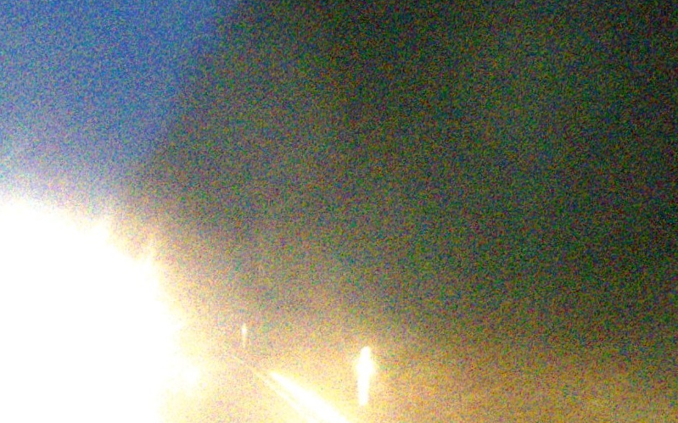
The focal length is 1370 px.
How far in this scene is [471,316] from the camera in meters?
31.2

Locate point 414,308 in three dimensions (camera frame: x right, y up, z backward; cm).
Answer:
(194, -237, -3540)

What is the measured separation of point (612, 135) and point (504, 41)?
505 cm

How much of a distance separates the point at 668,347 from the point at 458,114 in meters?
17.0

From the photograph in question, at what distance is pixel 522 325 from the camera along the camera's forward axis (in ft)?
86.5

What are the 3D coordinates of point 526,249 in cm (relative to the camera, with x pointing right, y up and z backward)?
(395, -78, -2936)

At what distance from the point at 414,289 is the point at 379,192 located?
2767mm

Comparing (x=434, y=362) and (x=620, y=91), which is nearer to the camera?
(x=620, y=91)

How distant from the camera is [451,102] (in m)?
36.3

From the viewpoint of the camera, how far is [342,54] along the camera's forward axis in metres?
39.7

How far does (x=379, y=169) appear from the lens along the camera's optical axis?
39.1m

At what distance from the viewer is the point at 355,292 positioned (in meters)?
46.5

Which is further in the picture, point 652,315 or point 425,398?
point 425,398

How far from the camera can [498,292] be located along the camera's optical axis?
1211 inches

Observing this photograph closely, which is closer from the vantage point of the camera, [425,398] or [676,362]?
[676,362]

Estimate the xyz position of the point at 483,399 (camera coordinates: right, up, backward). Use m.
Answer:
(2.18, -2.71, -20.78)

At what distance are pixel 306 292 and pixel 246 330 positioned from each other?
4.57 m

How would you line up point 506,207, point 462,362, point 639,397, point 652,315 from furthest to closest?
1. point 506,207
2. point 462,362
3. point 652,315
4. point 639,397

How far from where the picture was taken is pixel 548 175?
2743cm

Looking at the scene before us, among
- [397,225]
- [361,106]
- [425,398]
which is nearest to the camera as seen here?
[425,398]

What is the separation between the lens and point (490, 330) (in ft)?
92.4

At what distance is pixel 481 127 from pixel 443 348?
5.29 metres

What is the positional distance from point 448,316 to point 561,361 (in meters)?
12.1
